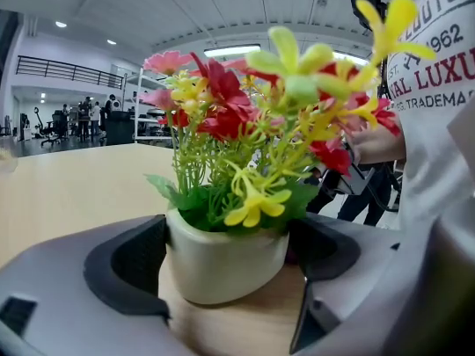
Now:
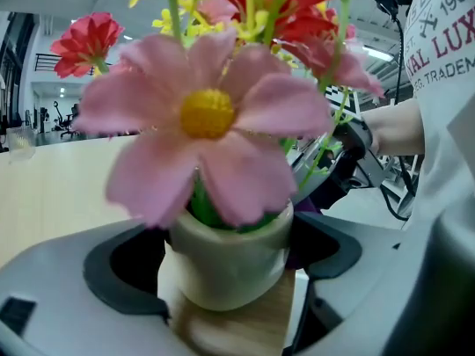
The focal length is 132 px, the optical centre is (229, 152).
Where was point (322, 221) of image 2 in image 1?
on the gripper
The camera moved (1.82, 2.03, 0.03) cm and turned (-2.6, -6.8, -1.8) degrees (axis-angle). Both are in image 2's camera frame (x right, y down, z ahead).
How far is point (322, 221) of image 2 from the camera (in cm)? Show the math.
Match in image 1: it moves with the camera, so can't triangulate
Estimated depth ≈ 7.4 cm
